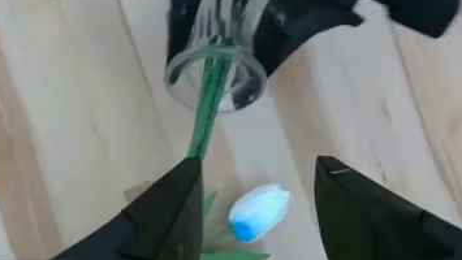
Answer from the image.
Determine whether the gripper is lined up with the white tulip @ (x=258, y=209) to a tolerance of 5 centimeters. no
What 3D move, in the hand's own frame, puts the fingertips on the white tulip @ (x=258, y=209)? right by 1.5 centimeters; down by 11.6 centimeters; forward by 15.4 centimeters
